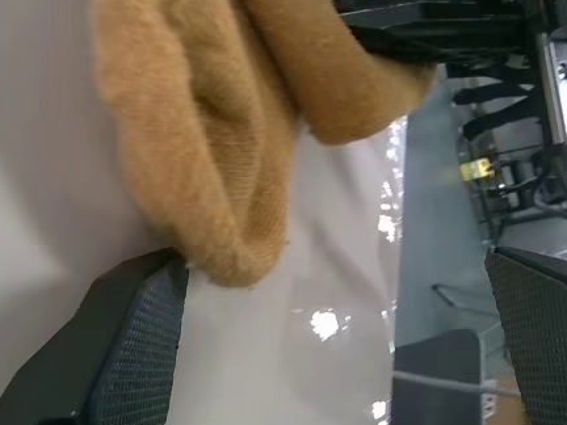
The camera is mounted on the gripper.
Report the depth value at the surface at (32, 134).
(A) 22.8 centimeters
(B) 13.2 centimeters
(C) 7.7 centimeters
(C) 7.7 centimeters
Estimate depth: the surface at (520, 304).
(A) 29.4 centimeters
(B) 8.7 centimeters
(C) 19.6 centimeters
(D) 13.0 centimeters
(B) 8.7 centimeters
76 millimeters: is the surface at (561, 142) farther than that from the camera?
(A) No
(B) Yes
(B) Yes
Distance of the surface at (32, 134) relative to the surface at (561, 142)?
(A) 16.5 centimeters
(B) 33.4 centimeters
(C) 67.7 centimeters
(A) 16.5 centimeters
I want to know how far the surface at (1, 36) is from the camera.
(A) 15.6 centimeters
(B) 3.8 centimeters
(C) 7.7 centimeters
(C) 7.7 centimeters
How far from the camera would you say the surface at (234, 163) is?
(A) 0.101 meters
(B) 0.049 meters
(A) 0.101 meters
